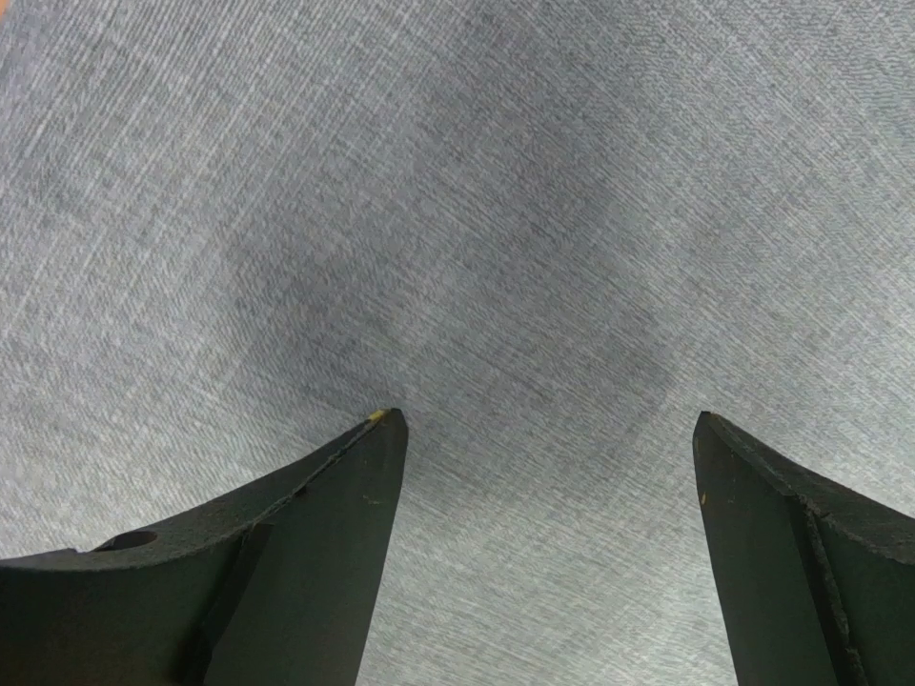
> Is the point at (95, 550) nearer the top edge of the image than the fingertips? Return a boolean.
False.
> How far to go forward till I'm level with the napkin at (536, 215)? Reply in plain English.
The approach depth from the fingertips to the napkin at (536, 215) is about 36 mm.
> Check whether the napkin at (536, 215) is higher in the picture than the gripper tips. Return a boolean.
True.
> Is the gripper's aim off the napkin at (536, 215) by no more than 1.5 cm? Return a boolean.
false
